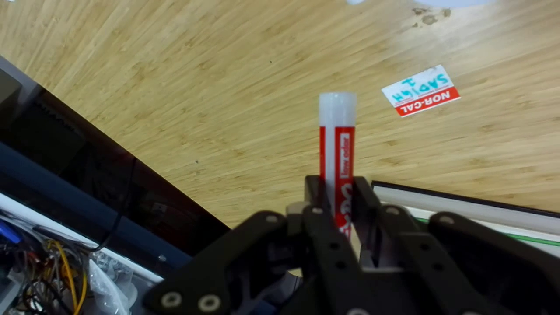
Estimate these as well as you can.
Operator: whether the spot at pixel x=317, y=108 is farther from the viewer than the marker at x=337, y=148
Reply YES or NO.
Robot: YES
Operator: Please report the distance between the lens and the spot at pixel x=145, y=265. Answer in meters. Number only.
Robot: 0.665
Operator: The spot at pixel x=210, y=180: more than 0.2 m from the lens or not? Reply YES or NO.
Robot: YES
